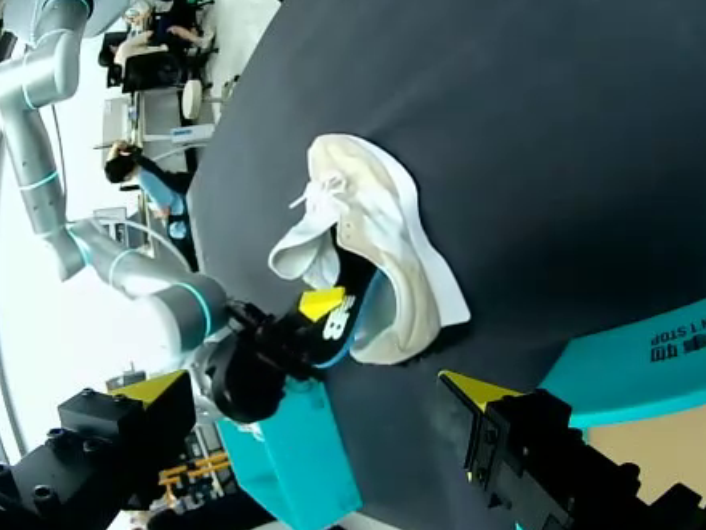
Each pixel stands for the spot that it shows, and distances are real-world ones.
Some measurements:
how far is it the point at <384, 154> to the point at <446, 114>
Spell it out. -> three inches
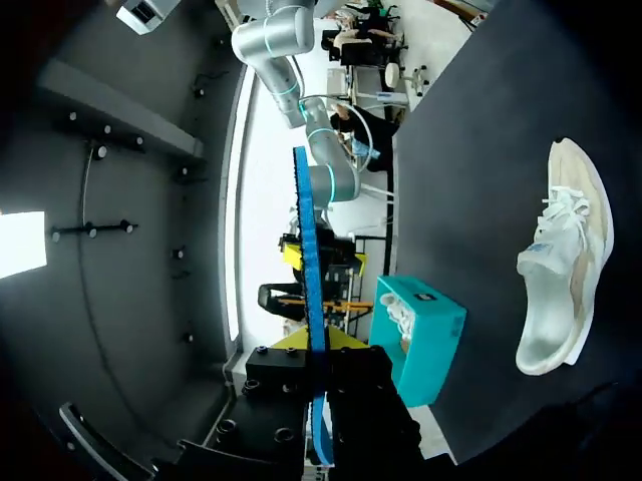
how far is it the point at <156, 321> to the point at <378, 157>
Spell it out. -> one hundred forty-three inches
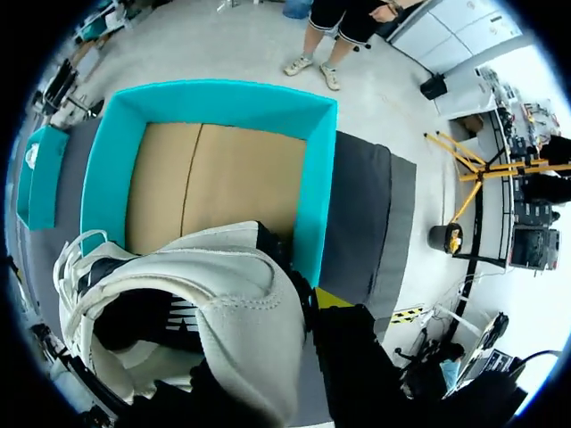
how far is it the point at <195, 106> to the point at <380, 111>
Spell it out. -> sixty inches
